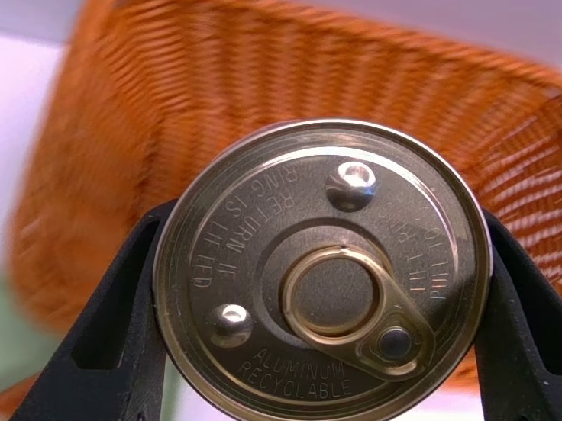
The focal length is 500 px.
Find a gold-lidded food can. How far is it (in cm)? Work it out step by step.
Position in the image: (324, 265)
Endpoints: (154, 277), (489, 277)
Size in pixels = 489 − 154 = 335 px
Physical size ≈ 6.6 cm
Depth = focal length × physical size ÷ size in pixels = 500 × 6.6 ÷ 335 = 9.9 cm
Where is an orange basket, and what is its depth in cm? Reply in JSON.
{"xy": [208, 59], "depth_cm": 30.5}
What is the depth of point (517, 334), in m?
0.086
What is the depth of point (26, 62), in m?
0.337
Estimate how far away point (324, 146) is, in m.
0.096
